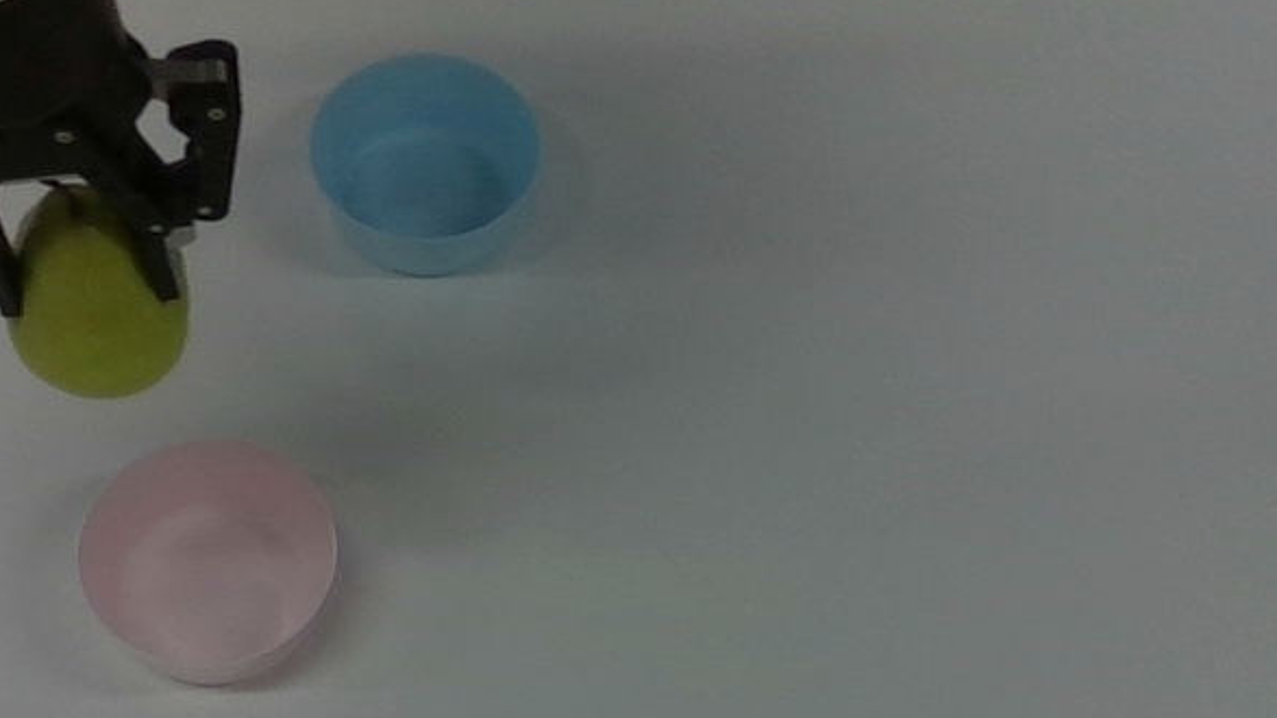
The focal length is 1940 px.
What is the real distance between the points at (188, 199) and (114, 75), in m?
0.065
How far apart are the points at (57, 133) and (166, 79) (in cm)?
3.9
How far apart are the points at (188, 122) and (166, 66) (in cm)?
1.9
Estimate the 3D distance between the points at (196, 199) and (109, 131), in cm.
4.2
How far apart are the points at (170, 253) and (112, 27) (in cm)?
11.5
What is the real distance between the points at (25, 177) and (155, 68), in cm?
6.0
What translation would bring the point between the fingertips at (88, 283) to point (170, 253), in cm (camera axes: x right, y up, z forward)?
3.4, 0.7, -2.0
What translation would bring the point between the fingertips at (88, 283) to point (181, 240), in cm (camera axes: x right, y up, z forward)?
3.8, 1.1, -2.4
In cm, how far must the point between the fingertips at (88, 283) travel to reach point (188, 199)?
6.9
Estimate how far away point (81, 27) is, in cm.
56.8
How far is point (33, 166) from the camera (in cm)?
63.4
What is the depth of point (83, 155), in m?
0.621
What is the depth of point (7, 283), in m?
0.688
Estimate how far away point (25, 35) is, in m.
0.554
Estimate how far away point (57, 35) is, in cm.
56.1
